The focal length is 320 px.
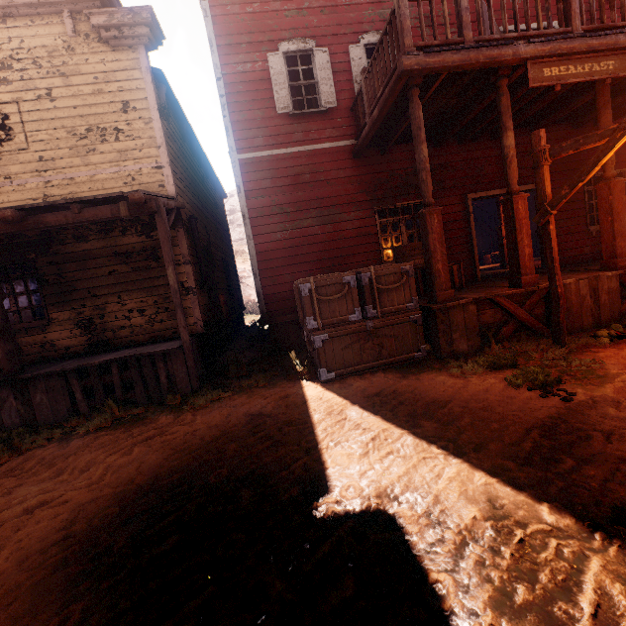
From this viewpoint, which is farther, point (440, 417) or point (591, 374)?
point (591, 374)

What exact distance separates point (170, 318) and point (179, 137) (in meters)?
5.43

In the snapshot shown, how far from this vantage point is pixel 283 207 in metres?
7.89

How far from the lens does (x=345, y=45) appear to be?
778 centimetres

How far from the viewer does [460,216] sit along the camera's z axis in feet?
27.7

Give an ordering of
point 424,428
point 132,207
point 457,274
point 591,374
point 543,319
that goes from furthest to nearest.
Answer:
1. point 457,274
2. point 543,319
3. point 132,207
4. point 591,374
5. point 424,428

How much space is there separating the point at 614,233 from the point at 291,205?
6602 mm

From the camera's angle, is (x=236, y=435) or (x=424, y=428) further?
(x=236, y=435)

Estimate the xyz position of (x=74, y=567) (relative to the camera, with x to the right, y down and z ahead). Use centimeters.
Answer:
(-174, 185, 231)

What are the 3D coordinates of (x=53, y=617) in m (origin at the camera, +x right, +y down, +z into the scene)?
(-1.59, 1.87, 1.95)

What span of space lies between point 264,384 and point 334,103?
6906mm

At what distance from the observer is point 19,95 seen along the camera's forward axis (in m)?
6.95

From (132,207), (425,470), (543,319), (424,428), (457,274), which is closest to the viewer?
(425,470)

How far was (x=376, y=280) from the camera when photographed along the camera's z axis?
567 centimetres

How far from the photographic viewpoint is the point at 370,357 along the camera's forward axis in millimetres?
5634

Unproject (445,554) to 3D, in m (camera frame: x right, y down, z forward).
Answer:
(0.79, 1.45, 1.91)

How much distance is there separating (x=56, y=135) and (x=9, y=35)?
2.19 metres

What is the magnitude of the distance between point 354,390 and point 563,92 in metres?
7.88

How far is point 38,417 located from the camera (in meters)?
5.71

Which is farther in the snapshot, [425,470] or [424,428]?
[424,428]

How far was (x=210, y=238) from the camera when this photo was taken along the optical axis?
11.0 meters

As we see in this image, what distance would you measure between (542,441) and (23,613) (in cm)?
401

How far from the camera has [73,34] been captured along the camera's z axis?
6.93 metres
